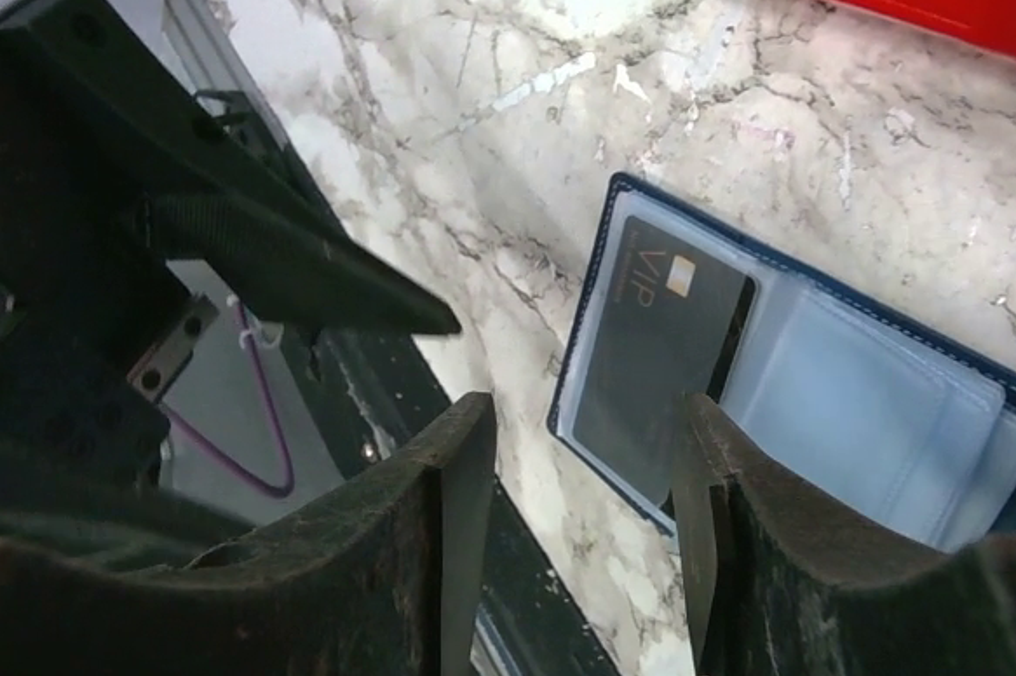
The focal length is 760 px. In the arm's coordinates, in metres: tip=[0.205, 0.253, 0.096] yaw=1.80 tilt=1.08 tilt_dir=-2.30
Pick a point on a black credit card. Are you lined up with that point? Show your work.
Black credit card: at (677, 305)
Going straight down, the gripper lands at: (796, 365)
Offset right in the picture ≈ -0.042 m
Offset up in the picture ≈ 0.014 m
Picture right, in the arm's axes = (cos(yaw), sin(yaw)) = (cos(1.80), sin(1.80)) = (-0.227, 0.974)
Picture up, in the arm's axes = (-sin(yaw), cos(yaw)) = (-0.974, -0.227)
Move = offset right × picture right + offset up × picture up = -0.042 × (-0.227, 0.974) + 0.014 × (-0.974, -0.227) = (-0.004, -0.044) m
Target = tip + move = (0.205, 0.253) + (-0.004, -0.044) = (0.201, 0.209) m
Distance to move = √((-0.004)² + (-0.044)²) = 0.044 m
Lined up (within 0.02 m)? 0.044 ≥ 0.02, so no
